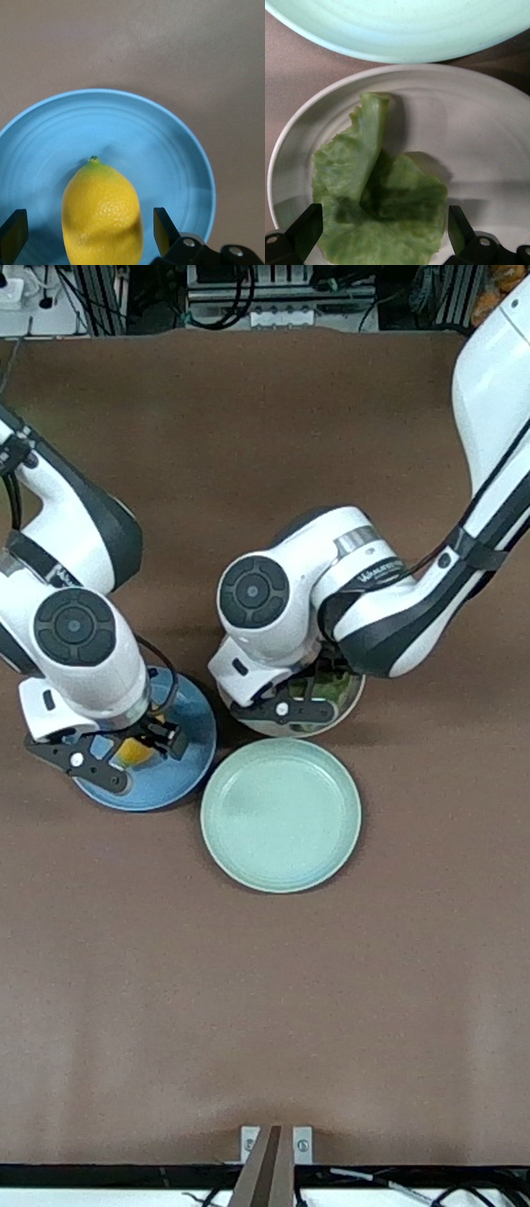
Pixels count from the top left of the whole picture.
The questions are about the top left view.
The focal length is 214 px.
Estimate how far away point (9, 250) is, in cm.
11.9
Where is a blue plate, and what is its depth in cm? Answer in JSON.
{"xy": [27, 143], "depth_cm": 16.8}
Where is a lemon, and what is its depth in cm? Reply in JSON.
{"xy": [102, 212], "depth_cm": 13.6}
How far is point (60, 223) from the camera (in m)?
0.189
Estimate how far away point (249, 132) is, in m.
0.193
